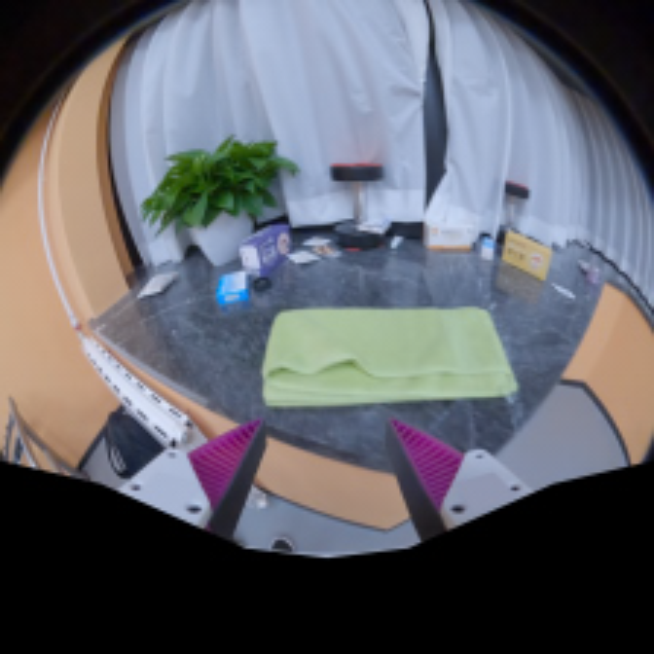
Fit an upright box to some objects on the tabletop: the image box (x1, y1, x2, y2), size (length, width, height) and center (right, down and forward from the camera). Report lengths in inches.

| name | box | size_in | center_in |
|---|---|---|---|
| green towel | [263, 309, 517, 406] | [14.9, 7.0, 1.7] | [4.0, 1.4, 14.8] |

